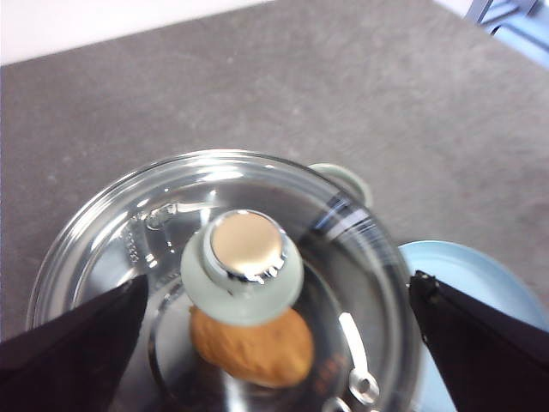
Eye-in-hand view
The potato @ (253, 348) is at a depth of 10 inches.
From where the picture was taken, the lid @ (129, 232) is about 11 inches away.
The surface at (339, 344) is at a depth of 11 inches.
The real-world distance between the lid @ (129, 232) and the potato @ (253, 348) is approximately 5 inches.
Measured from the camera, the surface at (323, 287) is 13 inches away.
The z-distance from the camera to the surface at (6, 164) is 18 inches.
The surface at (297, 292) sits 9 inches from the camera.
Between the surface at (391, 70) and the surface at (399, 263), the greater distance from the camera belongs to the surface at (391, 70).
